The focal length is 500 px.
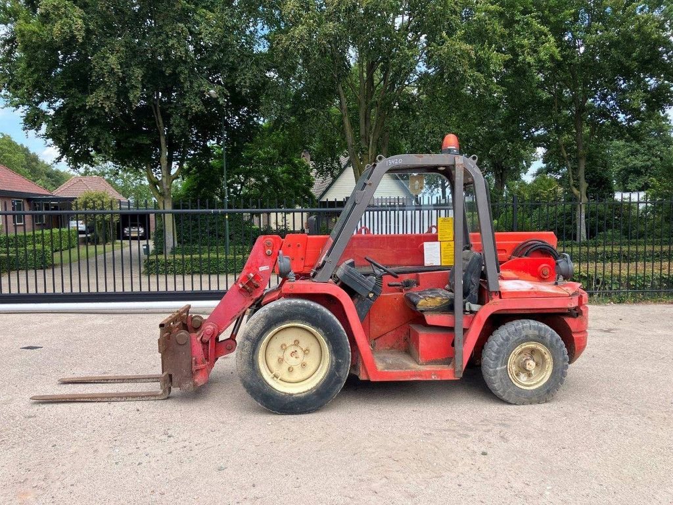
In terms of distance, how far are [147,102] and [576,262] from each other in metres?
15.1

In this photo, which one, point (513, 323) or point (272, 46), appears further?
point (272, 46)

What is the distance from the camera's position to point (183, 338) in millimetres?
4391

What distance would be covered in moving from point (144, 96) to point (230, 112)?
11.1 feet

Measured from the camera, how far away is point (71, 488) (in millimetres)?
3248

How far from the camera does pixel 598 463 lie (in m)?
3.48

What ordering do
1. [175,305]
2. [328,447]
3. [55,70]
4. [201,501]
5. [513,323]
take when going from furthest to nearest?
[55,70] > [175,305] > [513,323] > [328,447] > [201,501]

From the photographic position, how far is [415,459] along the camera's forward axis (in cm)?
357

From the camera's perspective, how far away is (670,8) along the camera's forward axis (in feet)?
49.7

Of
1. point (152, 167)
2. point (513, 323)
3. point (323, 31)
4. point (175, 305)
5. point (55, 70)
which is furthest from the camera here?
point (152, 167)

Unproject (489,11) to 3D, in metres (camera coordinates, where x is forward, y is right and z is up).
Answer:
(14.19, 4.36, 6.88)

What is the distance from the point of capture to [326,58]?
556 inches

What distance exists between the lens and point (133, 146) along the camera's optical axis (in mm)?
18906

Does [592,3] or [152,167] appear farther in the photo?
[152,167]

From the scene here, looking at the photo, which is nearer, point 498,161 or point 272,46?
point 272,46

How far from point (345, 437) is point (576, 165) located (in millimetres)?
28382

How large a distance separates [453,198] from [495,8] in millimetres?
11210

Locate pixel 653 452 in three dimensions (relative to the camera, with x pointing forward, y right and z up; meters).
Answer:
(3.62, 2.31, -1.46)

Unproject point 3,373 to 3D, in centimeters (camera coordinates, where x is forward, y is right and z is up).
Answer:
(563, -377, -137)

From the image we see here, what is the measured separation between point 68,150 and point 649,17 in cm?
2023

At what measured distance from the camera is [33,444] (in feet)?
12.8

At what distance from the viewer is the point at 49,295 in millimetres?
8922

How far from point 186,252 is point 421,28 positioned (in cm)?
894
